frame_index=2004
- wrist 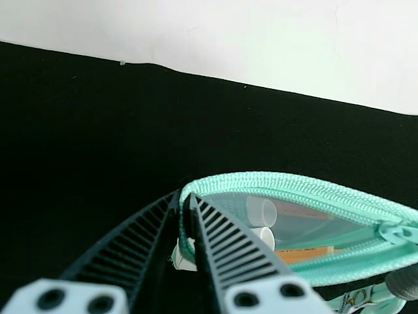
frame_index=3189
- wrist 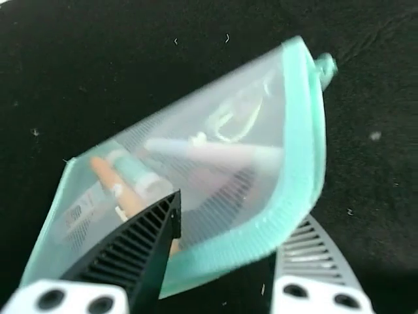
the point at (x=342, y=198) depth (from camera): 27.7 cm
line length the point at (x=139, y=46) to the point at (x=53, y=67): 10.2 cm
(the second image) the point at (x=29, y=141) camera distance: 30.6 cm
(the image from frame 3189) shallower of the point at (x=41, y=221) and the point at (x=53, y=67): The point at (x=41, y=221)
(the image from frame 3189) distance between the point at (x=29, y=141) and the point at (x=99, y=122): 7.2 cm
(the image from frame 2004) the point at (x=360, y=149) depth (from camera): 29.4 cm
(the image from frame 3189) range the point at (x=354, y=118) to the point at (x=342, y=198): 9.3 cm
